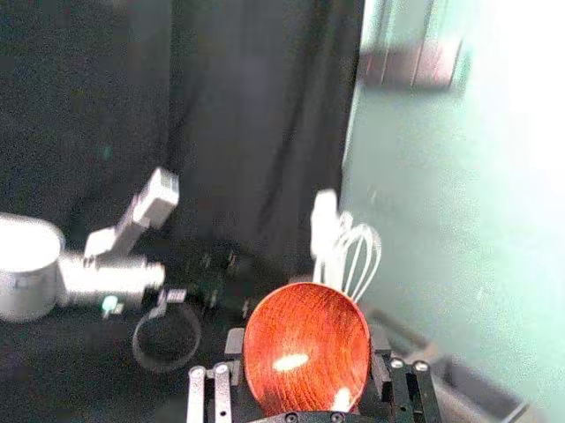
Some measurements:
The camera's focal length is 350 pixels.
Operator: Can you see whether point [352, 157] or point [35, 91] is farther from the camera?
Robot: point [352, 157]
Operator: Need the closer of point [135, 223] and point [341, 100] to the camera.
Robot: point [135, 223]
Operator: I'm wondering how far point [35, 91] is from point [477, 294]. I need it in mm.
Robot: 975 mm
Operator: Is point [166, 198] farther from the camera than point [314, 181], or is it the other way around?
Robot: point [314, 181]
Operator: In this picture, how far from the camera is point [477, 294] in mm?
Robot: 761 mm
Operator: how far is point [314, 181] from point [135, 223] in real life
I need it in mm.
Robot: 693 mm
